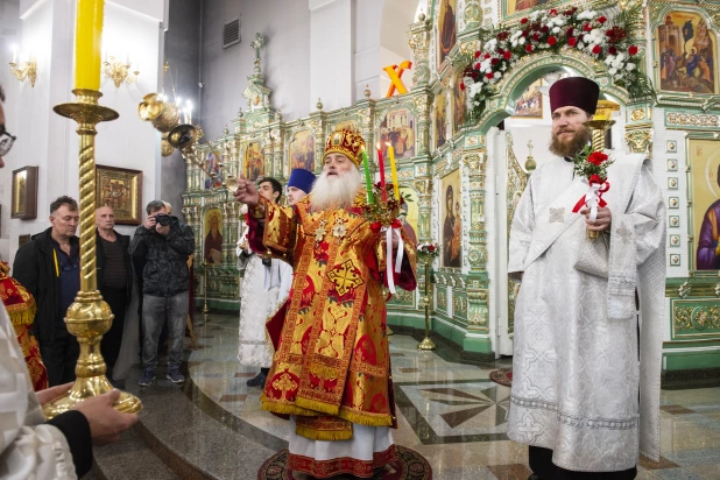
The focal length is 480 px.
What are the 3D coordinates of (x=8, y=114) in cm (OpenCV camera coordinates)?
(-537, -191, 739)

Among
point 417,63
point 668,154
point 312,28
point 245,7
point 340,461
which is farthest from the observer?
point 245,7

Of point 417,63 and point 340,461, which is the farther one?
point 417,63

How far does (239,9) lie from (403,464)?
47.8 ft

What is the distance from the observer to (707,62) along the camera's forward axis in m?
5.95

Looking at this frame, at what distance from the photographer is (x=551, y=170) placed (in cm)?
272

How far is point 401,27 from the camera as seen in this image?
11250mm

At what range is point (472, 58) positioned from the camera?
22.6 ft

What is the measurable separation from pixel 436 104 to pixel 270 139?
4.72 metres

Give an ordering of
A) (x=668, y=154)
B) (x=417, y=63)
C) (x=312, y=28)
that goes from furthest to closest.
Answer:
(x=312, y=28)
(x=417, y=63)
(x=668, y=154)

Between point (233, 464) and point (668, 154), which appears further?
point (668, 154)

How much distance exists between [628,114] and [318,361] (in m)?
5.22

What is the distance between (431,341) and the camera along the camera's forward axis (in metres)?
7.86

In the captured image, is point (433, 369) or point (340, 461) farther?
point (433, 369)

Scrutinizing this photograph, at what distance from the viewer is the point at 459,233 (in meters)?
7.74

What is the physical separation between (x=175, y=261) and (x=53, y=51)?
141 inches

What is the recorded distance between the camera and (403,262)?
119 inches

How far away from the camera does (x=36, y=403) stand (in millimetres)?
1099

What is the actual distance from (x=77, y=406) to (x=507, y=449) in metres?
3.15

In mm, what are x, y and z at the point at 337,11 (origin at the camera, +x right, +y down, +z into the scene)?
(-527, -5315, 11234)

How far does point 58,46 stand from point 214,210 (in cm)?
741

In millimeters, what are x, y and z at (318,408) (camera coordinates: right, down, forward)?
(-230, 937, 2693)

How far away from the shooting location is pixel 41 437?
99cm
